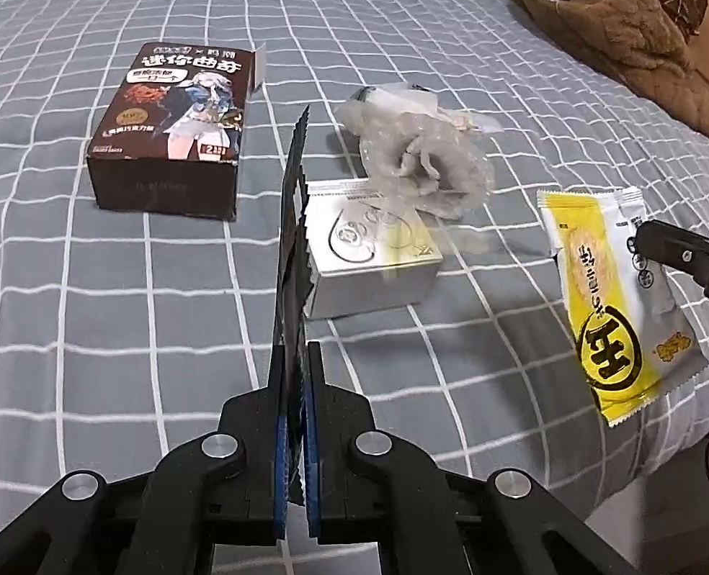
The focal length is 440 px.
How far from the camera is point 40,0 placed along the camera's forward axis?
0.430 meters

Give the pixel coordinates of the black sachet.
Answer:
[294,244]

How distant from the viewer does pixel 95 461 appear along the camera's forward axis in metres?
0.163

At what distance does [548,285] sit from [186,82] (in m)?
0.287

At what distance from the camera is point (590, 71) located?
0.627 meters

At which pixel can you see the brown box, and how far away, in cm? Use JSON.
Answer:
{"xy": [175, 128], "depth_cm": 23.2}

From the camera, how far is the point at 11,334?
0.180 metres

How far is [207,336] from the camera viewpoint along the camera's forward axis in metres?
0.219

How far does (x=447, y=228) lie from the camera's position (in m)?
0.306

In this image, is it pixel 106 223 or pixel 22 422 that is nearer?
pixel 22 422

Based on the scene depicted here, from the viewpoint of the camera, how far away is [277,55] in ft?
1.337

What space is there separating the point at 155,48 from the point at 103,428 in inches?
10.92

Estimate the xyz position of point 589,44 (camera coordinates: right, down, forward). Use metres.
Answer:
(0.438, -0.416, 0.627)

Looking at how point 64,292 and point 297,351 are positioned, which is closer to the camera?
point 297,351

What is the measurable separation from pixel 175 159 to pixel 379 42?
369 mm

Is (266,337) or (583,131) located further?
(583,131)

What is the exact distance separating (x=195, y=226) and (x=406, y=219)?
12.6cm

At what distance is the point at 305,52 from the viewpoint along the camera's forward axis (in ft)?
1.386

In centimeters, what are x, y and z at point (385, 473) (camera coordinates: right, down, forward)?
(0.6, 3.1, 7.0)
